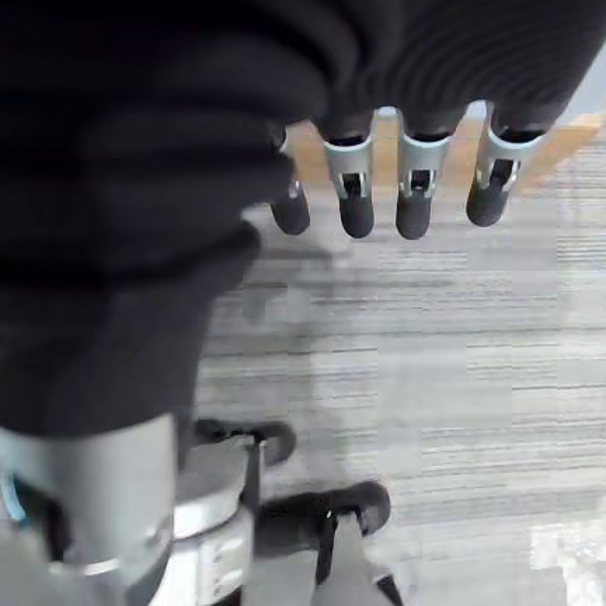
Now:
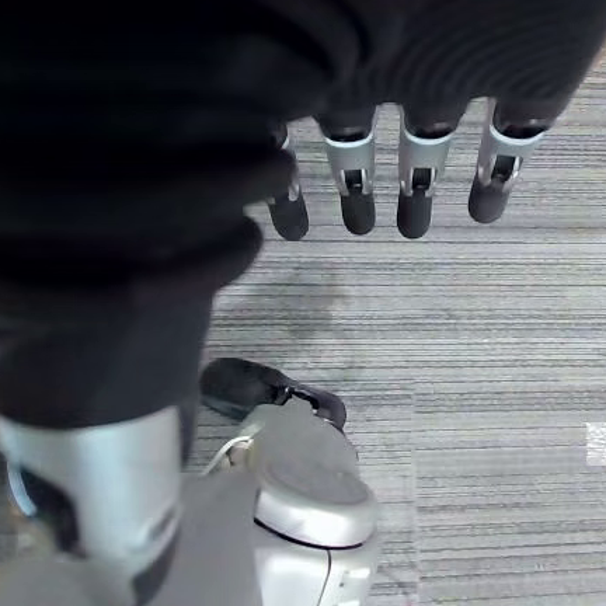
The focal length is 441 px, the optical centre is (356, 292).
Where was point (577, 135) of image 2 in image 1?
[524, 236]
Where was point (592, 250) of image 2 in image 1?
[538, 353]
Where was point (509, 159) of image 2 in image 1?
on the gripper
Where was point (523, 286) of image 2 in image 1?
[472, 392]
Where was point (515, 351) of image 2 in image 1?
[464, 458]
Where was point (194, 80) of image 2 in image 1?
on the gripper
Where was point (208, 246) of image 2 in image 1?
on the gripper
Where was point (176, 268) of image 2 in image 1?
on the gripper
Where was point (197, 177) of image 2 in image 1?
on the gripper
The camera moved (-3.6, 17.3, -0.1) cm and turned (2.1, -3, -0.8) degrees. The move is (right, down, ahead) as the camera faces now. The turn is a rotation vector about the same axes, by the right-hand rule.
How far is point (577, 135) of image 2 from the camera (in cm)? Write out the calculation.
Same point in image 1: (524, 236)
Lens distortion: small
Without the rotation = (524, 236) rotated by (-2.1, 3, 0.8) degrees = (551, 254)
Shift in y = 254 − 135 = 119 px
Pixels from centre = 254 − 292 = -38 px
Depth = (focal length × move down − pixels from centre × move ahead) / shift = (441 × 17.3 − (-38) × (-0.1)) / 119 = (7629.3 − 3.8) / 119 = 7625.5 / 119 = 64.1 cm
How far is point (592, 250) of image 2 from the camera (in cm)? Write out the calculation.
Same point in image 1: (538, 353)
Lens distortion: small
Without the rotation = (538, 353) rotated by (-2.1, 3, 0.8) degrees = (566, 374)
Shift in y = 374 − 250 = 124 px
Pixels from centre = 374 − 292 = 82 px
Depth = (focal length × move down − pixels from centre × move ahead) / shift = (441 × 17.3 − 82 × (-0.1)) / 124 = (7629.3 − (-8.2)) / 124 = 7637.5 / 124 = 61.6 cm
